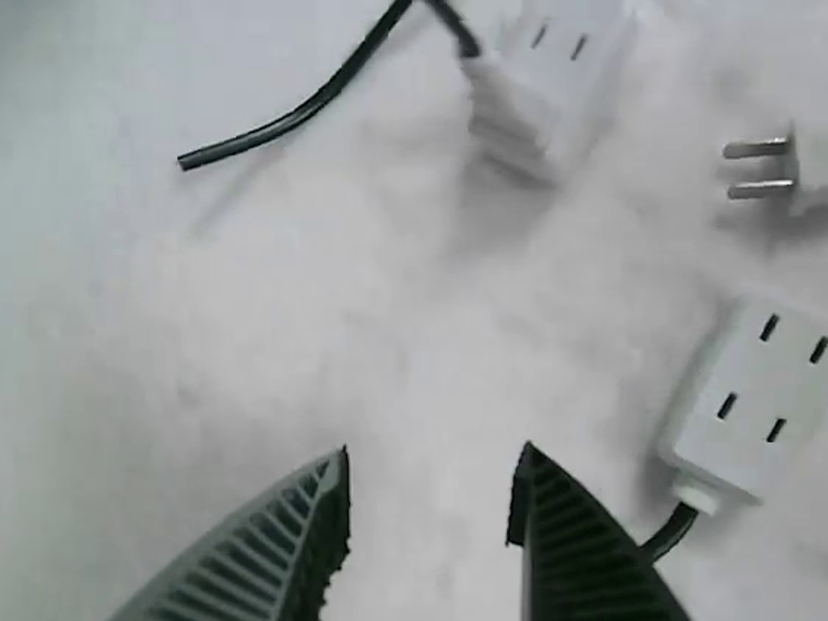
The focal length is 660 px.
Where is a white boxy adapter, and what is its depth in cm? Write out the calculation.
Pixel: (751, 403)
Opposite edges: (686, 503), (808, 317)
Size in the image = √((808 − 686)² + (503 − 317)²) = 222 px
True size ≈ 5.2 cm
Distance = focal length × true size / size in the image = 660 × 5.2 / 222 = 15.5 cm
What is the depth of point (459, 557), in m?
0.188
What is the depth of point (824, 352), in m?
0.153
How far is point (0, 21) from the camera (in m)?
0.246
